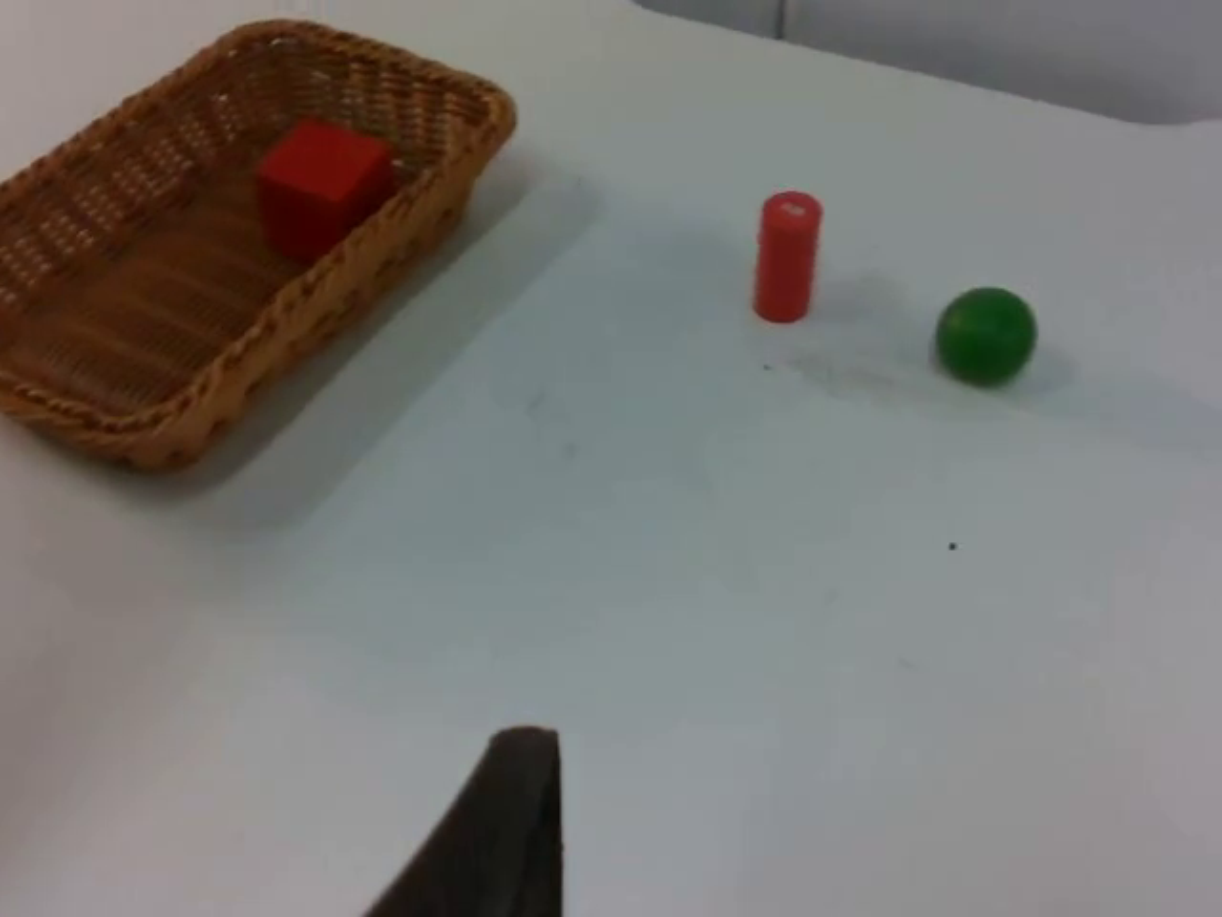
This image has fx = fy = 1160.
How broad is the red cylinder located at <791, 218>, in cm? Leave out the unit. 2.6
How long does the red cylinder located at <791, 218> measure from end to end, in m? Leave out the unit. 0.065
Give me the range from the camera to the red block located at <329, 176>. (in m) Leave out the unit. 0.570
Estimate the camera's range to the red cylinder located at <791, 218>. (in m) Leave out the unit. 0.544
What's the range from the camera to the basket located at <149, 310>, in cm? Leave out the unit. 59.0
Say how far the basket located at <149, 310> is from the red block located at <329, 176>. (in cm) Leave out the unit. 11.5
